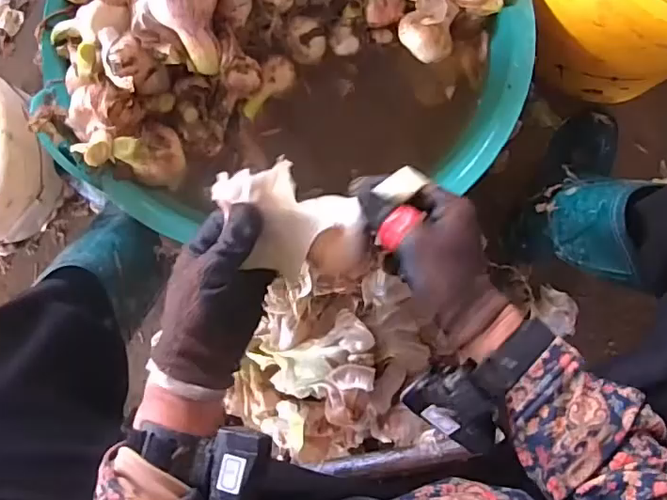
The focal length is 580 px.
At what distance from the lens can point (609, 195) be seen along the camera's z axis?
1.543 feet

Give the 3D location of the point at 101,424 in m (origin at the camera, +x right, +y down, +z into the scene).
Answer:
(-0.195, 0.147, 0.446)

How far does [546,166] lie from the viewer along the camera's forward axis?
26.04 inches

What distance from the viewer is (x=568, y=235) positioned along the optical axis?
21.09 inches

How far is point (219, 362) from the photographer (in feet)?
1.267

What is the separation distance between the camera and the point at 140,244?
0.553m

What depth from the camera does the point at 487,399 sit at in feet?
1.184

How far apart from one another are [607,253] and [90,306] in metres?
0.464

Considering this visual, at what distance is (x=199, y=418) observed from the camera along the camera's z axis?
1.230 feet

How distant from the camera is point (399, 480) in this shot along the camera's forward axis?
0.533m

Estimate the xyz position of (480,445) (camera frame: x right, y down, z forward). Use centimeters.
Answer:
(10.1, 13.3, 37.3)

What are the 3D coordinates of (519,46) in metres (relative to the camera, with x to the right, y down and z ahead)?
(0.194, -0.212, 0.557)

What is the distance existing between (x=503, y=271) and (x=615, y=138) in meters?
0.225

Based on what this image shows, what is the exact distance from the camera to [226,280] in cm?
37.7
